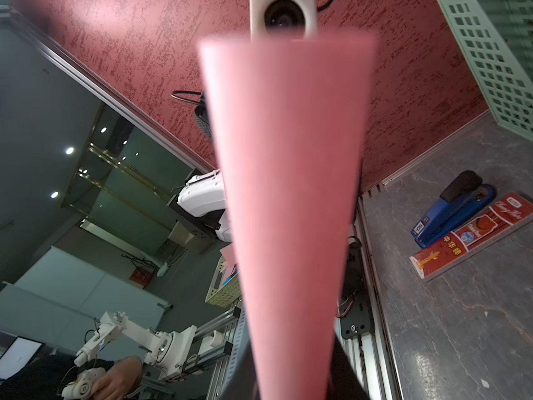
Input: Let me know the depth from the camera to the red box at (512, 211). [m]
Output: 0.361 m
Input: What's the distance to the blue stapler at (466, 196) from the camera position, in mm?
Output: 407 mm
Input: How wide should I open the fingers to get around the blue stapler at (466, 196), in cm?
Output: 5.7 cm
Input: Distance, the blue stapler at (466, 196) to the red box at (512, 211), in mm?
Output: 63 mm
